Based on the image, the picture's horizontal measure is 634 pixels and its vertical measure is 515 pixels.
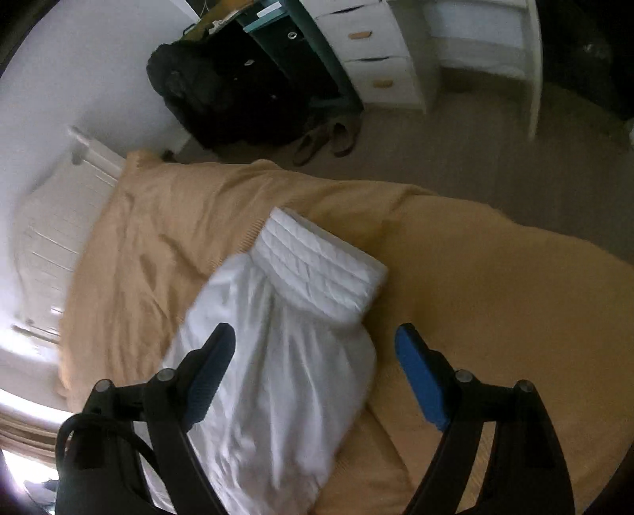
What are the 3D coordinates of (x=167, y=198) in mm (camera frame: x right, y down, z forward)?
(-216, -93, 305)

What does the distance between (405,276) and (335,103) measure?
40.10 inches

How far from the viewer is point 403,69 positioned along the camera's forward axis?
2.044 ft

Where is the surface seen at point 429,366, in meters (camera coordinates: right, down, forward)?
(0.040, 0.037, 0.073)

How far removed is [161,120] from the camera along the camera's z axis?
3.787ft

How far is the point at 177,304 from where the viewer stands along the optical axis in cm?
20.5

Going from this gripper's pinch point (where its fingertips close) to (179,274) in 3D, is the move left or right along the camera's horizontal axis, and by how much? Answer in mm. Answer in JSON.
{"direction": "left", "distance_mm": 135}

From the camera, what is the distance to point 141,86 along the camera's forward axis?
96.1 cm

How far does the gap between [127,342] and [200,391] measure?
0.29 metres

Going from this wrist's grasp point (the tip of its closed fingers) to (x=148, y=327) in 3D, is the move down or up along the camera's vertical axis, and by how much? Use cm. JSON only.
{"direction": "down", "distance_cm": 3.6}

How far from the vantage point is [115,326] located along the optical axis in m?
0.29

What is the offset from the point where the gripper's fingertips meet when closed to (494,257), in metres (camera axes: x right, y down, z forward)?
(0.119, -0.039, 0.000)

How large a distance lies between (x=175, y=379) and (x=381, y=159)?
85.4 cm

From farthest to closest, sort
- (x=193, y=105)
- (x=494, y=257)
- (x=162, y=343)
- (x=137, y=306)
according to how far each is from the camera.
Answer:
(x=193, y=105) → (x=137, y=306) → (x=162, y=343) → (x=494, y=257)

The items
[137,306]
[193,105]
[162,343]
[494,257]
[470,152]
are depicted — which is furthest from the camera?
[193,105]

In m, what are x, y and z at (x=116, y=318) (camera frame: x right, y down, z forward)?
(-0.329, 0.096, 0.298)

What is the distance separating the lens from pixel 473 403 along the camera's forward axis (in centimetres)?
5.1

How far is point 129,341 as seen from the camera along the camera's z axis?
0.793 feet

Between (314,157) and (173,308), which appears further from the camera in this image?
(314,157)

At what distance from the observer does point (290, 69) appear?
787mm

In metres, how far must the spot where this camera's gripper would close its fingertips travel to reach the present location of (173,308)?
0.15

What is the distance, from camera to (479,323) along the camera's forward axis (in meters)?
0.12

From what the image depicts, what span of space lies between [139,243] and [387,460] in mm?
416

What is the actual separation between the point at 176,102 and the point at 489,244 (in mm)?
1251

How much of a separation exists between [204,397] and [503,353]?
6.24 inches

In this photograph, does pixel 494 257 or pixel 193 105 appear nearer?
pixel 494 257

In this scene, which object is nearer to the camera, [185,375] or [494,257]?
[185,375]
